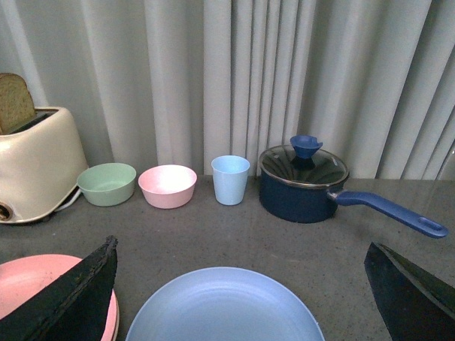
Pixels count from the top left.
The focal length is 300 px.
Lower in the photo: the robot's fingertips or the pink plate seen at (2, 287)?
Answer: The pink plate seen at (2, 287).
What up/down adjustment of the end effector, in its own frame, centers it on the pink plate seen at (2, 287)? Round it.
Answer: 25 centimetres down.
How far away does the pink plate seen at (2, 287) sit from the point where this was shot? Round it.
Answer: 40 centimetres.
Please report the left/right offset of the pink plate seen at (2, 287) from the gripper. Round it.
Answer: 30 centimetres left.
